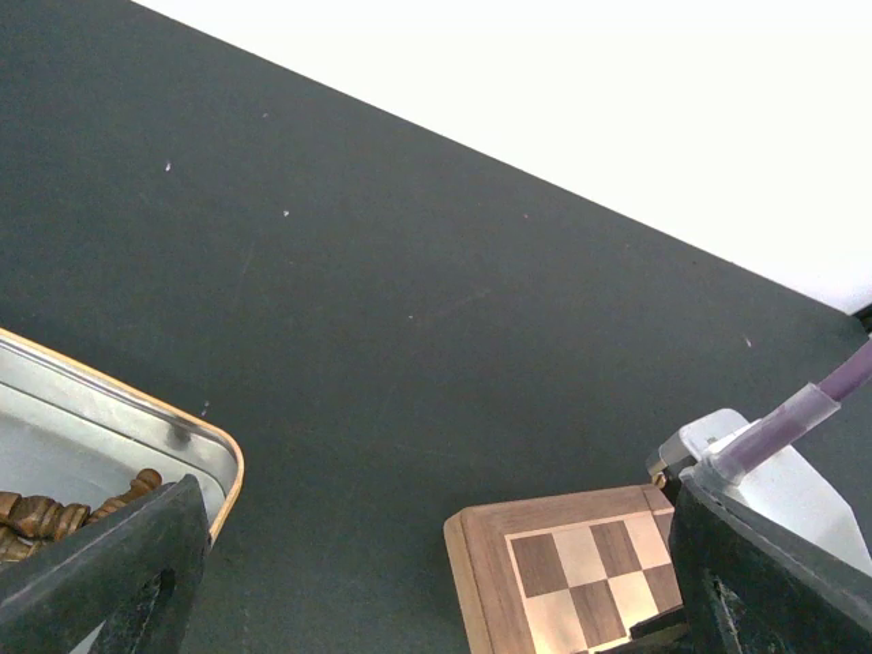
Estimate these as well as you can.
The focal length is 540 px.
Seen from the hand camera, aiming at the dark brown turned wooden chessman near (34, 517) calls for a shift down.
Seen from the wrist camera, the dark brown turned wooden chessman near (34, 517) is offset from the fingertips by 169 mm to the left.
